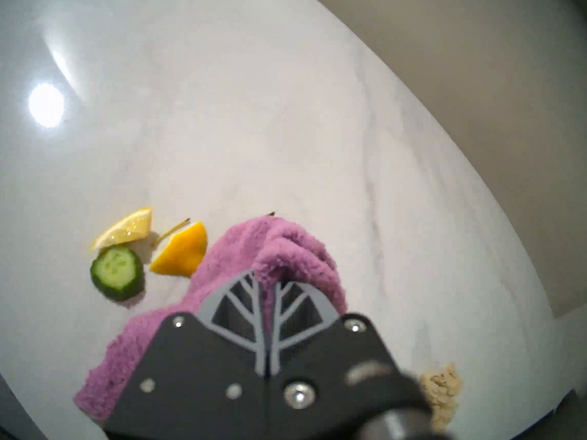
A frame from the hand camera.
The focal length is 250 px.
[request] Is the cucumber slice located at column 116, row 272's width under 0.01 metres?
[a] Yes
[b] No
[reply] [b] No
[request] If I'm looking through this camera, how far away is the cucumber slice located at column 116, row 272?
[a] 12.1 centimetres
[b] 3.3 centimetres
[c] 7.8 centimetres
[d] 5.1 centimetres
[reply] [a] 12.1 centimetres
